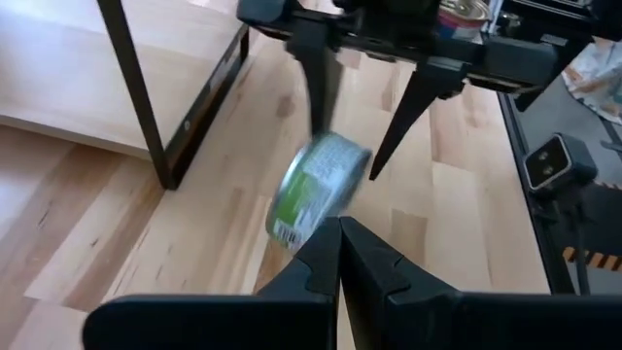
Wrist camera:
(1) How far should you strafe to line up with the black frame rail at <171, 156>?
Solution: Left 0.11 m.
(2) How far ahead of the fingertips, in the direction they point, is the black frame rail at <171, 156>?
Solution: 0.12 m.
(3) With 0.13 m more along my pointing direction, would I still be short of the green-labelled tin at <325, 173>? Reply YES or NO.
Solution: NO.
